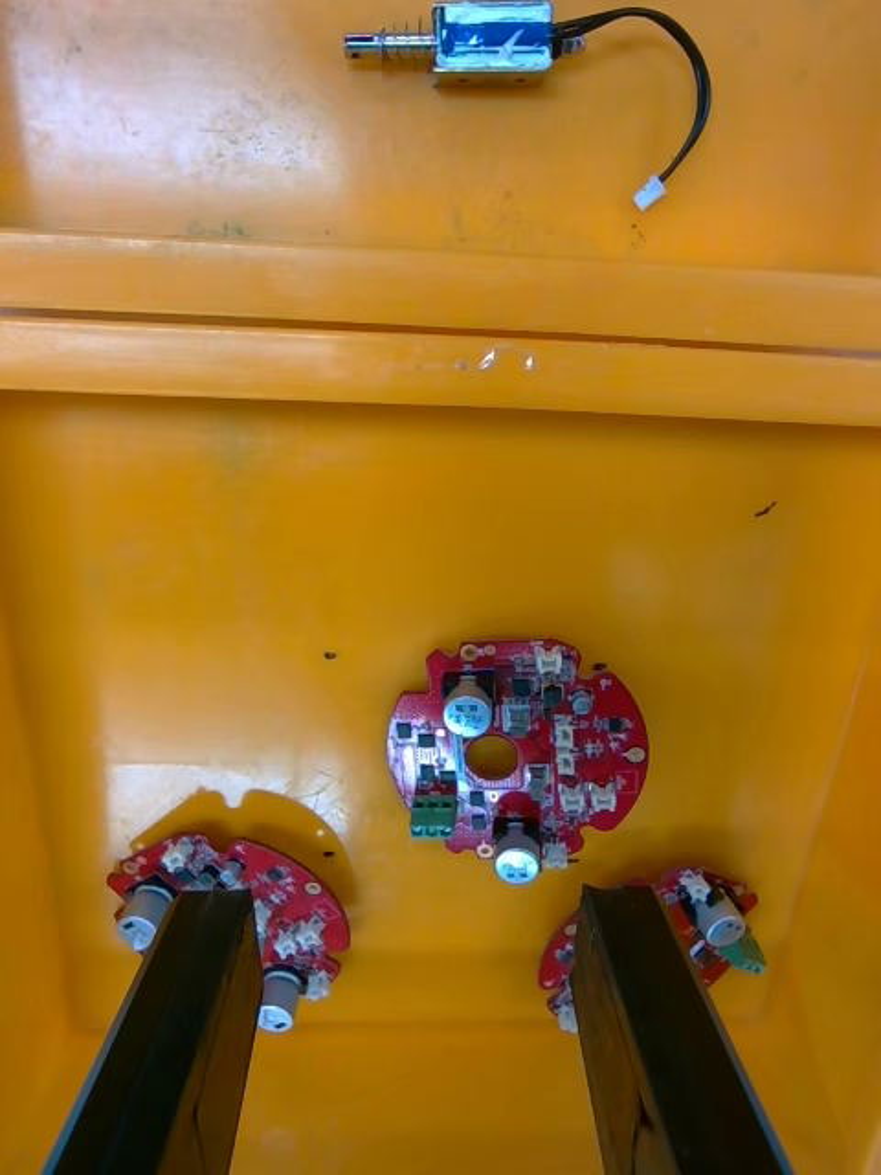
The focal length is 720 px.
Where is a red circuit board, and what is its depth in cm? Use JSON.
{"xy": [591, 753], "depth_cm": 25.0}
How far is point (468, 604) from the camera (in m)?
0.24
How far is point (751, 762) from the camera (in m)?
0.27
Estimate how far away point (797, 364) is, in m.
0.16
